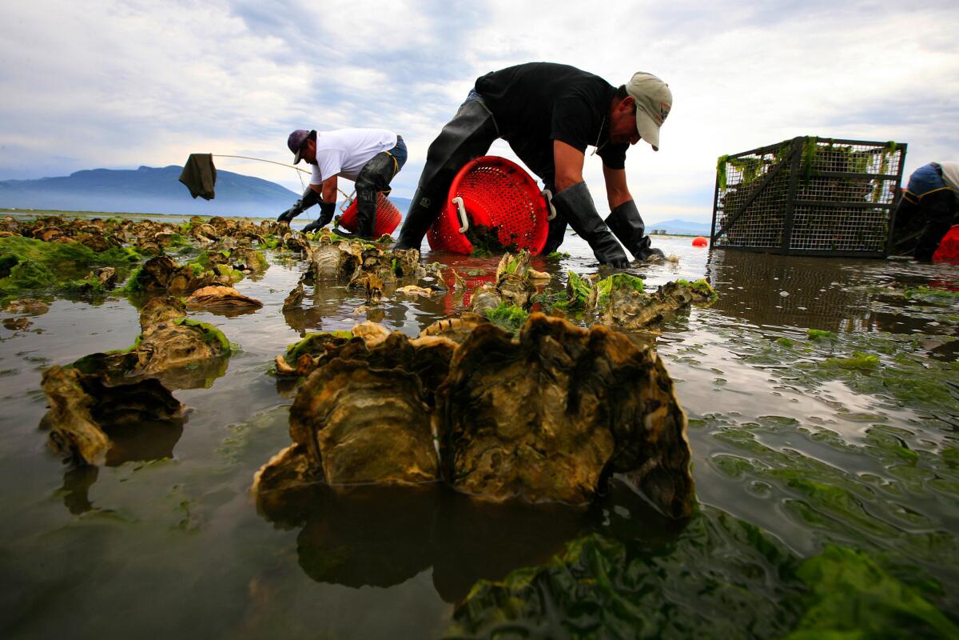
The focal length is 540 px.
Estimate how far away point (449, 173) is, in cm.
197.1
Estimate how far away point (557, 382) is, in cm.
59.1
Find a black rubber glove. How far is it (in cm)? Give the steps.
Pixel: (631, 231)
Edge pixels: (615, 207), (648, 258)
Apparent size = √((648 − 615)² + (258 − 207)²) = 61 px
Physical size ≈ 25.0 cm
Depth = focal length × physical size ÷ apparent size = 540 × 25.0 ÷ 61 = 221.3 cm
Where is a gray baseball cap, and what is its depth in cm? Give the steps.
Pixel: (649, 105)
Edge pixels: (646, 73), (655, 150)
Apparent size = √((655 − 646)² + (150 − 73)²) = 78 px
Physical size ≈ 25.0 cm
Depth = focal length × physical size ÷ apparent size = 540 × 25.0 ÷ 78 = 173.1 cm
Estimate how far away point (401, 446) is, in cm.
59.8
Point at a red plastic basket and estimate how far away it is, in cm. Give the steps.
Pixel: (492, 207)
Edge pixels: (436, 218), (545, 201)
Apparent size = √((545 − 436)² + (218 − 201)²) = 110 px
Physical size ≈ 41.8 cm
Depth = focal length × physical size ÷ apparent size = 540 × 41.8 ÷ 110 = 205.2 cm
